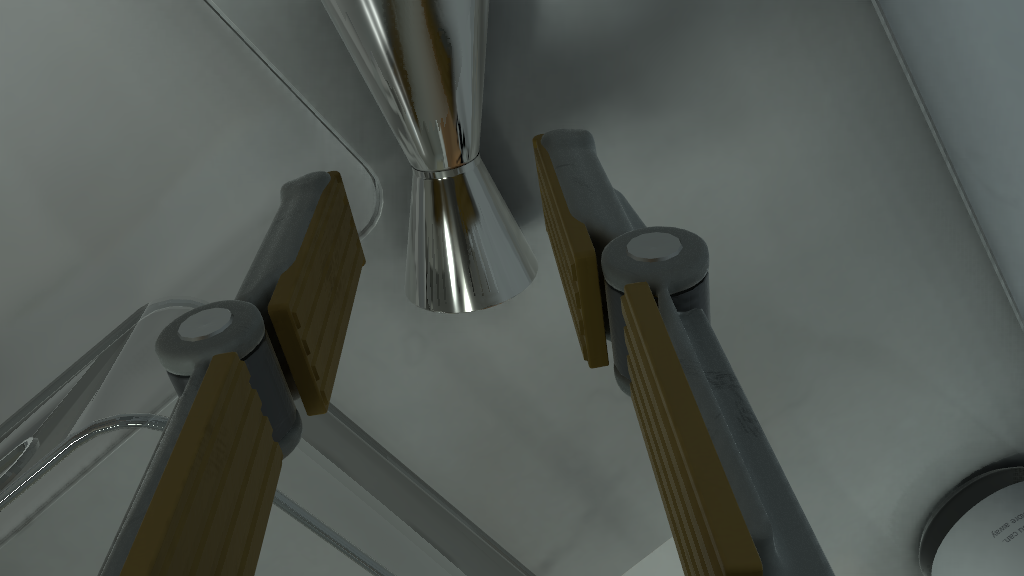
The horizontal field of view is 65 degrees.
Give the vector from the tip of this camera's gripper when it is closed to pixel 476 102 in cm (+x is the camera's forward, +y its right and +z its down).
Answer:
(2.4, 0.5, -3.4)

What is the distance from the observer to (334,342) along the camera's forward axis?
0.509 ft

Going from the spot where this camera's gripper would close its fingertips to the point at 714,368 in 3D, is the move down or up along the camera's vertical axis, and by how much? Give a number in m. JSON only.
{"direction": "down", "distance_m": 0.022}

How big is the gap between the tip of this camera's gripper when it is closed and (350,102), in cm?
6.6

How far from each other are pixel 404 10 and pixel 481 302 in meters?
0.08

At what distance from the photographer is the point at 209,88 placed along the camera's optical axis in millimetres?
293

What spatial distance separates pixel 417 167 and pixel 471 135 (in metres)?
0.02

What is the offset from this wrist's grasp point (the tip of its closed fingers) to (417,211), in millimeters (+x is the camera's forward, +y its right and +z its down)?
(37, -11, -9)

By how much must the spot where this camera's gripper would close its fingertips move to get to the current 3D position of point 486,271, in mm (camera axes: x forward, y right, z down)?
(38, 7, 7)

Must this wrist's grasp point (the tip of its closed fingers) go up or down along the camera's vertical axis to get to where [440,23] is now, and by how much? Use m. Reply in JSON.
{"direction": "up", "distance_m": 0.047}

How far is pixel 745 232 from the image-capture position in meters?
0.27

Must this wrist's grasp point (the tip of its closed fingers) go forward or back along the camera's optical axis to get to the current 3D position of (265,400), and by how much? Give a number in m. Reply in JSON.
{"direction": "back", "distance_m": 0.040}

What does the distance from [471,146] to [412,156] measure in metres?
0.01

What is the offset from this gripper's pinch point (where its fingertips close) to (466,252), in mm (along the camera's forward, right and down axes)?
(36, 2, 2)

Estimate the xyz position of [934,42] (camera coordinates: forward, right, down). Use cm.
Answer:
(23.0, 12.1, -7.0)

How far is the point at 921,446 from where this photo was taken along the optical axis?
33.6 cm

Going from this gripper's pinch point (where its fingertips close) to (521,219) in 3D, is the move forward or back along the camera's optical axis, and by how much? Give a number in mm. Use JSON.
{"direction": "forward", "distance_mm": 73}

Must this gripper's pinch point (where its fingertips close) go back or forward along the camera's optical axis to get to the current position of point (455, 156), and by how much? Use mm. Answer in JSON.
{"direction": "forward", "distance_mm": 28}

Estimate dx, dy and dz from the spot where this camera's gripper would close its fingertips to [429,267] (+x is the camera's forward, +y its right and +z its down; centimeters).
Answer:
(3.9, -0.8, 0.6)

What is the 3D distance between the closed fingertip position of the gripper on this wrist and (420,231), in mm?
40
